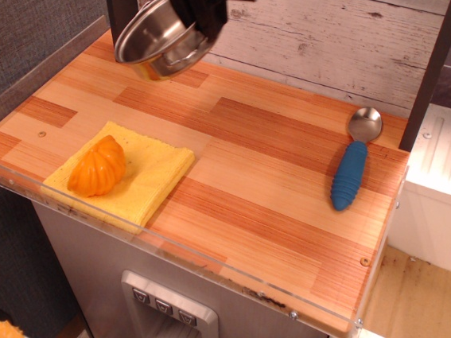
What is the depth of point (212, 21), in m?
0.363
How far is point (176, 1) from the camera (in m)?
0.362
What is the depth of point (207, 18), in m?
0.362
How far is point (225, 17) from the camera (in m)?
0.388
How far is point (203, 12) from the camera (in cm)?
35.8
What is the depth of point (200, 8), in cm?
35.5
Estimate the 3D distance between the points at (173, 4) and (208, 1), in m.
0.033
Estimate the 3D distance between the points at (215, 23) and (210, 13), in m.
0.012
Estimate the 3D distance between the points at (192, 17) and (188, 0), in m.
0.014
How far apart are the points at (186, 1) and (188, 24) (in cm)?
2.0
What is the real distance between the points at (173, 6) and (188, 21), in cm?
1.6
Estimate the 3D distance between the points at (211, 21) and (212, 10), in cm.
1.1
